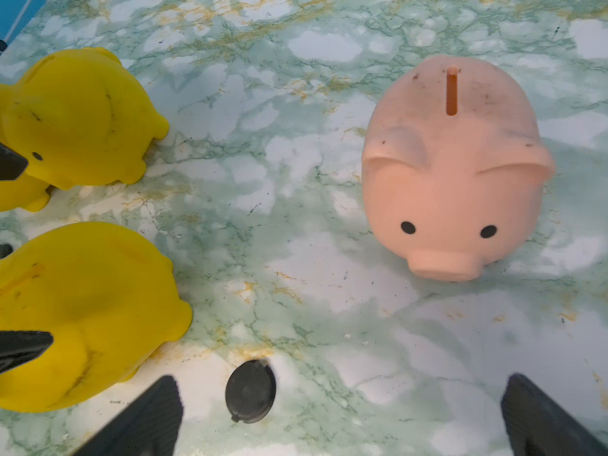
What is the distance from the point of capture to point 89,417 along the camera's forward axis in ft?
0.875

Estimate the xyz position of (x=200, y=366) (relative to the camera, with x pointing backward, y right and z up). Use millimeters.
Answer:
(-253, -73, -92)

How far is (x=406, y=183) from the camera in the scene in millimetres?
152

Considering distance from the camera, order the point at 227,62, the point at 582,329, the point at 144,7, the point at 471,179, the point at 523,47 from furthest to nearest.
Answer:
the point at 144,7, the point at 227,62, the point at 523,47, the point at 582,329, the point at 471,179

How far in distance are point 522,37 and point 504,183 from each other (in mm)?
215

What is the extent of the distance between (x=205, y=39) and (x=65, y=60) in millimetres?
163

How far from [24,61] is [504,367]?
0.689 meters

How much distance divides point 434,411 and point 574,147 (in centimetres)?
19.6

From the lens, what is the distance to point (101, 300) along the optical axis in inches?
8.25

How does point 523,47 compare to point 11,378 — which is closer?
point 11,378

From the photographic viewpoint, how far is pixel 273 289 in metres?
0.256

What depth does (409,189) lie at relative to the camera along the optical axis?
15.2cm

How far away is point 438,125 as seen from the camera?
5.80 inches

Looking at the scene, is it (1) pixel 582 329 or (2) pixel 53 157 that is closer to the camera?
(1) pixel 582 329

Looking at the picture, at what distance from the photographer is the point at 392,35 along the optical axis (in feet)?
1.021

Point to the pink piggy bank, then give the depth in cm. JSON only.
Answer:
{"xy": [451, 162], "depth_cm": 14.2}

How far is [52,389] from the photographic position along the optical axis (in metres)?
0.203

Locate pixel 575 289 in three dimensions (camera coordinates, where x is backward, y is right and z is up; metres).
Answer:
(-0.193, 0.167, -0.036)
